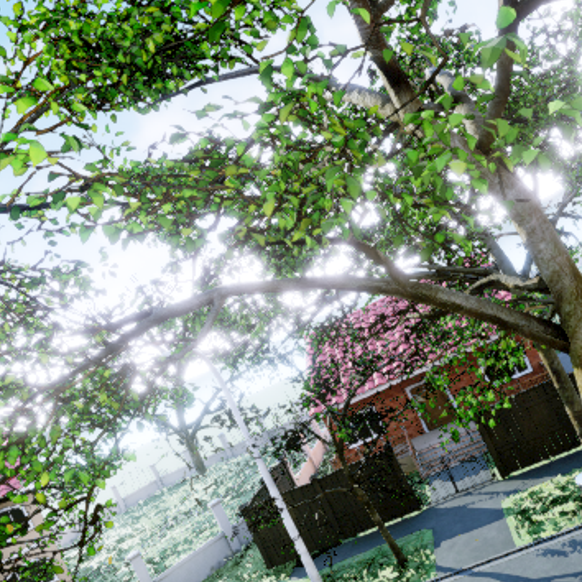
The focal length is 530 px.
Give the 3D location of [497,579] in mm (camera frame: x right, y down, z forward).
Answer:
(5172, 7202, 12505)

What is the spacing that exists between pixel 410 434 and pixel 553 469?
25.8 feet

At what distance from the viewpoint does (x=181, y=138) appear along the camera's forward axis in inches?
155

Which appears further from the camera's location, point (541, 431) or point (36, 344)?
point (541, 431)

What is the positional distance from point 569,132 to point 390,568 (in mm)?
16016

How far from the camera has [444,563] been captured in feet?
47.0

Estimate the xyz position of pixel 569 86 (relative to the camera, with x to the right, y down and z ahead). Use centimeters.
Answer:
(707, -515, 1287)

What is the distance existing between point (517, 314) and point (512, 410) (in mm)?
12598

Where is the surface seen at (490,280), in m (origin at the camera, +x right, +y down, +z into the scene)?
(2.77, -0.14, 7.03)

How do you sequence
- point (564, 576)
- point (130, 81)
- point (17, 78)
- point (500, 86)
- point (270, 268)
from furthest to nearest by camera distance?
point (564, 576)
point (270, 268)
point (130, 81)
point (17, 78)
point (500, 86)

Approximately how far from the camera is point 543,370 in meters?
21.9

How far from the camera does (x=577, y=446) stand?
1654cm

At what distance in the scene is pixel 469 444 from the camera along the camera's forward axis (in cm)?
2024

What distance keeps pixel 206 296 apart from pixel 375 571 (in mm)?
12498

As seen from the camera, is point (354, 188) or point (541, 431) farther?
point (541, 431)

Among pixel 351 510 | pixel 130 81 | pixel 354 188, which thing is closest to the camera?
pixel 354 188

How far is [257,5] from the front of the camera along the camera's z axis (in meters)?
4.01

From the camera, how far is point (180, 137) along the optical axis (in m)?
3.92

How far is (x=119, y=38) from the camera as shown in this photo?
644cm

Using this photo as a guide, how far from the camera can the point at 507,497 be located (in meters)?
15.9

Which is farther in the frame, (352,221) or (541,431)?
(541,431)

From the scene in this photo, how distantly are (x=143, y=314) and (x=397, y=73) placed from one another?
475 cm

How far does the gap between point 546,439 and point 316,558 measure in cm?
909
